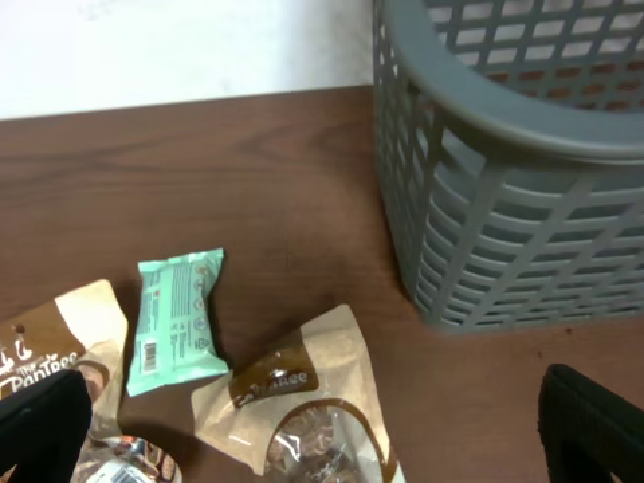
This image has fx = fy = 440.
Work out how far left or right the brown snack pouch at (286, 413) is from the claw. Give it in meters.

Left 0.005 m.

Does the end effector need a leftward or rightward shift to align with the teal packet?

Left.

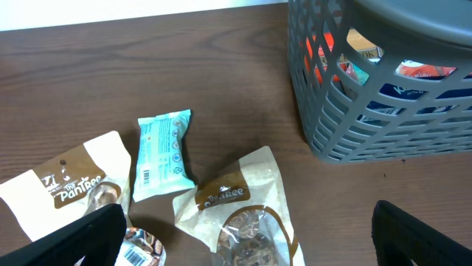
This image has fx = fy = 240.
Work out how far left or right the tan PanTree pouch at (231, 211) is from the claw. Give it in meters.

Left 0.006 m.

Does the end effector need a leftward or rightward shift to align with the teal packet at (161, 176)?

Left.

